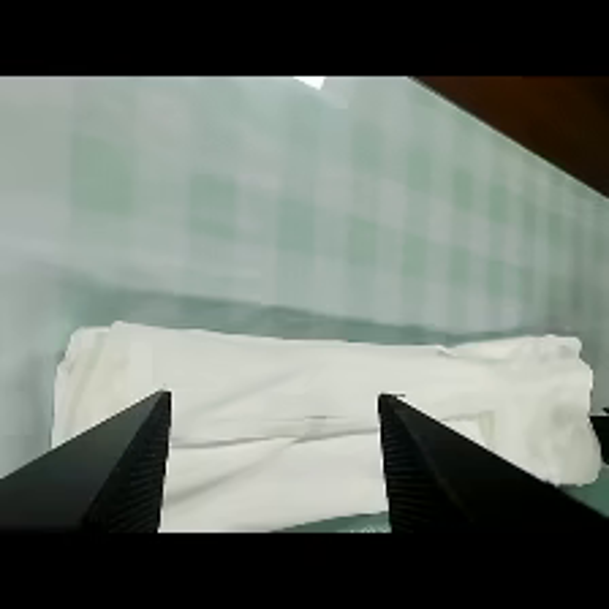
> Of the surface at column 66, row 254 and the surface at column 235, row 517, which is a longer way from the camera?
The surface at column 235, row 517.
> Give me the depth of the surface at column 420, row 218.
58.5 cm.
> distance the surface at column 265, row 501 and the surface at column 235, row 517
2.8 cm.
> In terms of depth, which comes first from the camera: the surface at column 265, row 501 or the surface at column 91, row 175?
The surface at column 91, row 175.
